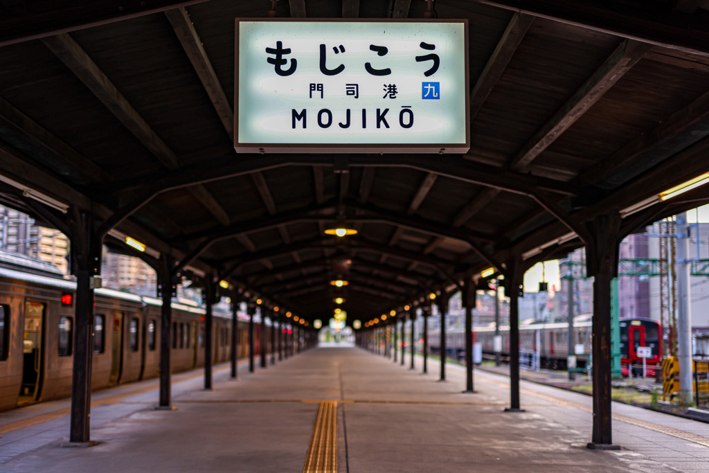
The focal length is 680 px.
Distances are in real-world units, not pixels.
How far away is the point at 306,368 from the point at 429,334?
109 ft

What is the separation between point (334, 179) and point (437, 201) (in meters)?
2.03

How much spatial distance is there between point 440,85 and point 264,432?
760 centimetres

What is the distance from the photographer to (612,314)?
25406mm

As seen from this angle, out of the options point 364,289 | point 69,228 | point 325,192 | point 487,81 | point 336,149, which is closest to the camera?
point 336,149

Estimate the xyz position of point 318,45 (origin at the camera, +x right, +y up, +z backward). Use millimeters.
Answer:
(-254, 1336, -4754)

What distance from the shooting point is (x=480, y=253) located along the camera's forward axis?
13922 millimetres

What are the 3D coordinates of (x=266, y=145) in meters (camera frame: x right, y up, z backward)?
(-0.60, 0.61, -4.59)

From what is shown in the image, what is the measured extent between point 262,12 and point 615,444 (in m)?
7.31

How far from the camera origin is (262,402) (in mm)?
15227

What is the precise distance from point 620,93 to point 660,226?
13.4 metres

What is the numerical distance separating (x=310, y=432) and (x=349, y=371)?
58.7 ft

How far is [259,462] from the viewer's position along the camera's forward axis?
8.23 metres

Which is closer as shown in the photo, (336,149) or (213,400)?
(336,149)

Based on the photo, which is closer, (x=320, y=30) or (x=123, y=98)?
(x=320, y=30)

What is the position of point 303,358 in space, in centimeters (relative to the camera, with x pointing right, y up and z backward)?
(-332, -795, -4434)

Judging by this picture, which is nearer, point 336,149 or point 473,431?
point 336,149

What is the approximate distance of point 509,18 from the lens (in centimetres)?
623

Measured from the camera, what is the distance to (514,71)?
7.04 metres

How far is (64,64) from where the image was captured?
21.1 ft

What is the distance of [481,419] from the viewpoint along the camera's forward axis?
1257cm

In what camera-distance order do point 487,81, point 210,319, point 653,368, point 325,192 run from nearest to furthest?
point 487,81
point 325,192
point 210,319
point 653,368

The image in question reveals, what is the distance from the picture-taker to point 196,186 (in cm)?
1125
